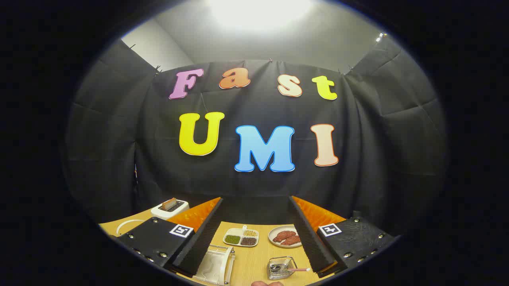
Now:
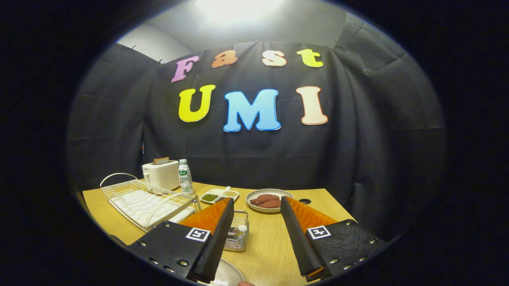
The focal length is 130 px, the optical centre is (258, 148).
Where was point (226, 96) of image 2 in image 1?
[238, 130]
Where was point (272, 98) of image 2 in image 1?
[288, 138]
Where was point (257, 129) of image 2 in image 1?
[271, 170]
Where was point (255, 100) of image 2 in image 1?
[270, 139]
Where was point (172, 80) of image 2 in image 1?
[170, 97]
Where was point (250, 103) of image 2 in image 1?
[265, 142]
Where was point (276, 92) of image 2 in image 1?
[292, 130]
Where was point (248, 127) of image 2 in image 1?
[262, 168]
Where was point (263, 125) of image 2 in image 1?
[278, 166]
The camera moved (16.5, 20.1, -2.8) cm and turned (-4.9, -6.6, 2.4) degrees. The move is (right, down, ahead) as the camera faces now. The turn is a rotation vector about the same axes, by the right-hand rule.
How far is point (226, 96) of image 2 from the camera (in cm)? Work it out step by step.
In image 1: (238, 130)
Lens distortion: too large to triangulate
Depth by eye ≈ 76.8 cm
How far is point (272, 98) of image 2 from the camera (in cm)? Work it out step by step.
In image 1: (288, 138)
Lens distortion: too large to triangulate
Depth by eye ≈ 74.1 cm
